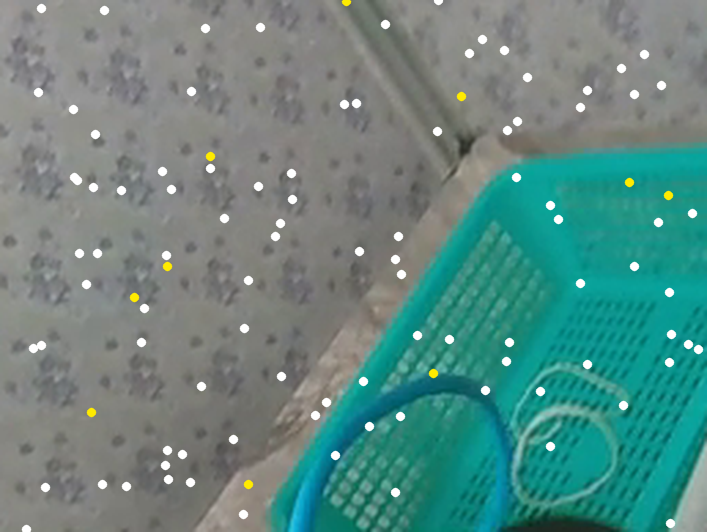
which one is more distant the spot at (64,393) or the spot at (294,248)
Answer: the spot at (294,248)
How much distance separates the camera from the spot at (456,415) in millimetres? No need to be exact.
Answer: ~788 mm
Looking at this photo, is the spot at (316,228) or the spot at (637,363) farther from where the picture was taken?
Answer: the spot at (316,228)
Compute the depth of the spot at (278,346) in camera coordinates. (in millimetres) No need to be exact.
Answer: ~1041 mm
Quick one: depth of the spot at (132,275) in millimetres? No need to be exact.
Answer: ~930 mm
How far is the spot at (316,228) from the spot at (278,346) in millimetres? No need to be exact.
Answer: ~123 mm
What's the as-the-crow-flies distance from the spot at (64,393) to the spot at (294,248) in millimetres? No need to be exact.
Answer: ~274 mm
